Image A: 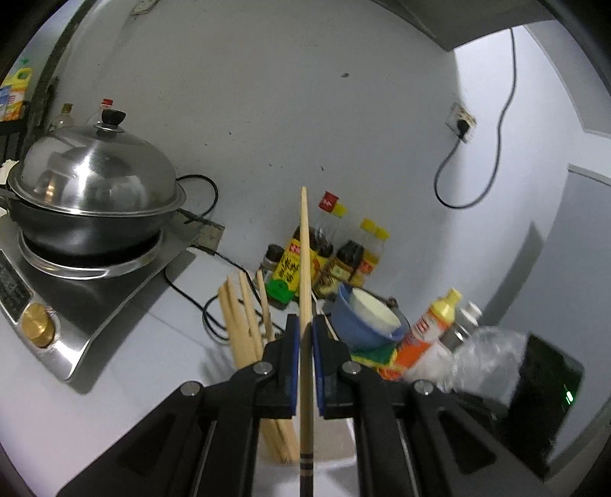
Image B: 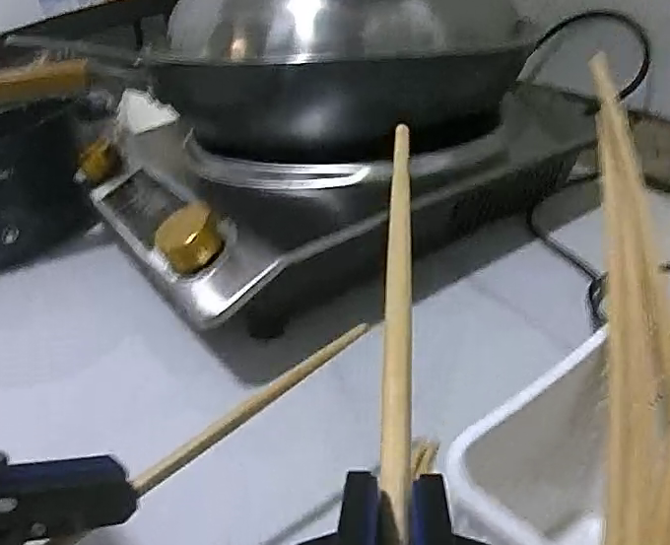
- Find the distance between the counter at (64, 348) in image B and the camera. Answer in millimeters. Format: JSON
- {"estimate_mm": 420}
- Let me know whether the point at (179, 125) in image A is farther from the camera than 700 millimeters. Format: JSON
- {"estimate": false}
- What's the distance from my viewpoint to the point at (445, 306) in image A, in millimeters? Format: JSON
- {"estimate_mm": 348}
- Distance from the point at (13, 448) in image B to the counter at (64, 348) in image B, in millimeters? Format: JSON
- {"estimate_mm": 102}
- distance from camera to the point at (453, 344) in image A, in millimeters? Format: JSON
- {"estimate_mm": 366}
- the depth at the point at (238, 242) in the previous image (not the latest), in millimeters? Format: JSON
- {"estimate_mm": 569}
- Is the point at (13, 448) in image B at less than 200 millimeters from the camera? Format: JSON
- {"estimate": false}
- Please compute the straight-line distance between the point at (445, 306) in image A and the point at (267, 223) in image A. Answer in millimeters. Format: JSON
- {"estimate_mm": 425}
